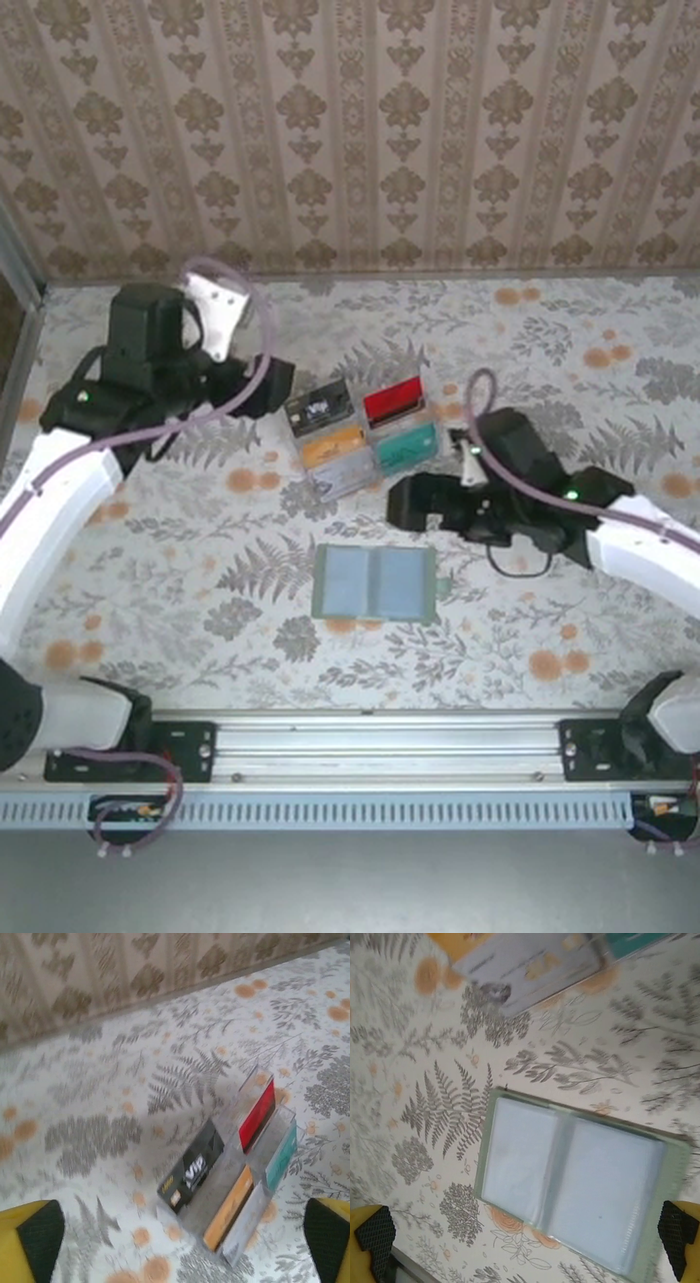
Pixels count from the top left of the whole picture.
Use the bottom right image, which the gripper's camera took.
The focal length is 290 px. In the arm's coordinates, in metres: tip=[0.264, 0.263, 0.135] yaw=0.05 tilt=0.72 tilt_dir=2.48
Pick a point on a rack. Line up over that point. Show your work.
Rack: at (601, 1188)
Spot straight below the gripper: (620, 1161)
Offset right in the picture ~ -0.014 m
Offset up in the picture ~ -0.019 m
Picture right, in the arm's axes = (cos(yaw), sin(yaw)) = (cos(0.05), sin(0.05)) = (0.999, 0.050)
Picture up, in the arm's axes = (-sin(yaw), cos(yaw)) = (-0.050, 0.999)
Move = offset right * picture right + offset up * picture up = -0.014 * (0.999, 0.050) + (-0.019) * (-0.050, 0.999) = (-0.013, -0.020) m
Target = tip + move = (0.264, 0.263) + (-0.013, -0.020) = (0.251, 0.243) m
Distance to move = sqrt((-0.013)**2 + (-0.020)**2) = 0.024 m
Lined up already (within 0.02 m)? 0.024 >= 0.02, so no
